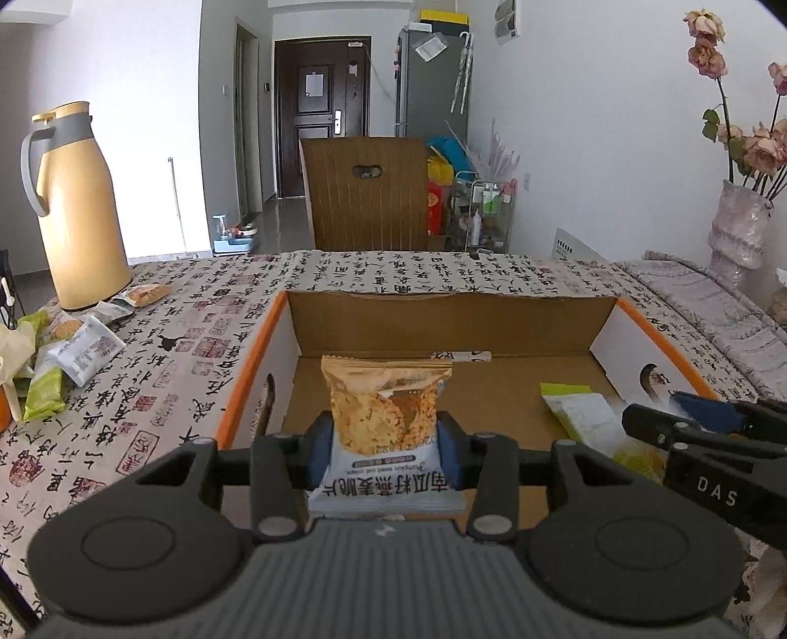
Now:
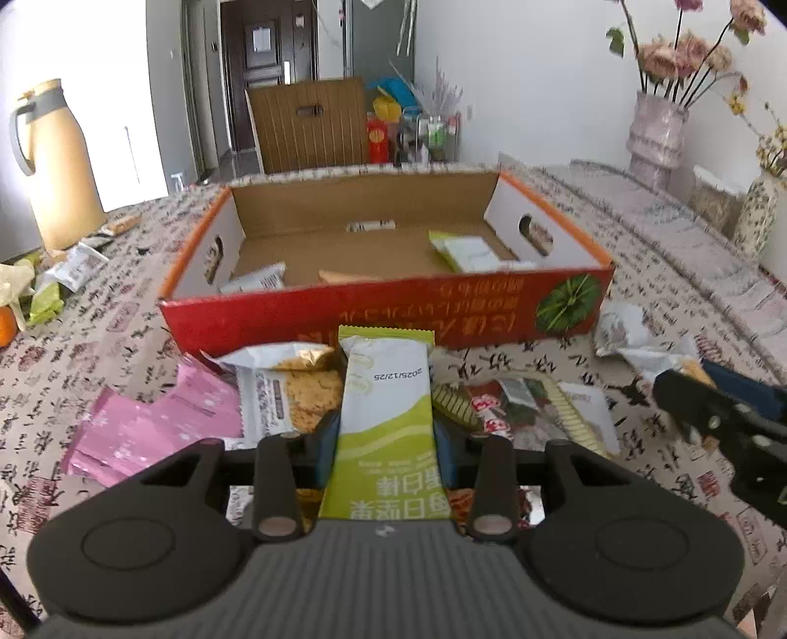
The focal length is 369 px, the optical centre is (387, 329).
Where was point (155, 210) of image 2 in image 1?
[188, 279]
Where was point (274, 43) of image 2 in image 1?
[327, 89]
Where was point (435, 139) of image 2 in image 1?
[490, 207]
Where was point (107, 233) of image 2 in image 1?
[129, 302]
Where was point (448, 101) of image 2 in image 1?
[504, 166]
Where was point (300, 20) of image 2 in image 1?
[354, 68]
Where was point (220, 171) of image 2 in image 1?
[264, 216]
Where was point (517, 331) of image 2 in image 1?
hidden
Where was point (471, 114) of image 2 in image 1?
[528, 184]
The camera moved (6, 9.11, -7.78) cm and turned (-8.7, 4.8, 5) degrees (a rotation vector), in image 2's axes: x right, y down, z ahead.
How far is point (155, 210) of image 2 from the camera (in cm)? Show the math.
Same point in image 1: (188, 279)
Lens distortion: too large to triangulate
Depth by eye ≈ 53.3 cm
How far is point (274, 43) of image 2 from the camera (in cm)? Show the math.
Same point in image 1: (327, 89)
Lens distortion: too large to triangulate
Depth by eye ≈ 328.3 cm
